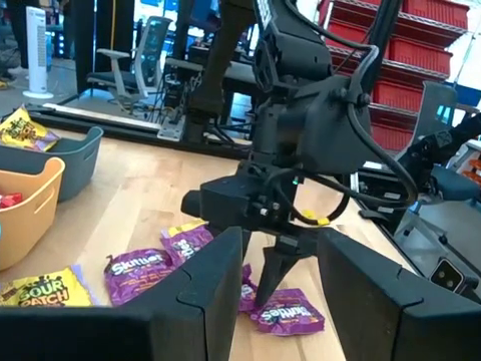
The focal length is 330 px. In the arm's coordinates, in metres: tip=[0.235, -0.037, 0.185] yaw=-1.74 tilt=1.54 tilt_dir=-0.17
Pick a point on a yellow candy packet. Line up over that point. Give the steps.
Yellow candy packet: at (51, 290)
Spot straight below the gripper: below the picture
Gap right in the picture ≈ -0.165 m
Gap up in the picture ≈ 0.143 m
Picture right, in the arm's axes = (cos(yaw), sin(yaw)) = (cos(-1.74), sin(-1.74)) = (-0.168, -0.986)
Picture up, in the arm's axes = (-sin(yaw), cos(yaw)) = (0.986, -0.168)
Move = gap right × picture right + gap up × picture up = -0.165 × (-0.168, -0.986) + 0.143 × (0.986, -0.168) = (0.169, 0.139) m
Target = tip + move = (0.235, -0.037) + (0.169, 0.139) = (0.404, 0.102) m
Length of the move = √(0.169² + 0.139²) = 0.219 m
Lined up already (within 0.02 m)? 0.219 ≥ 0.02, so no
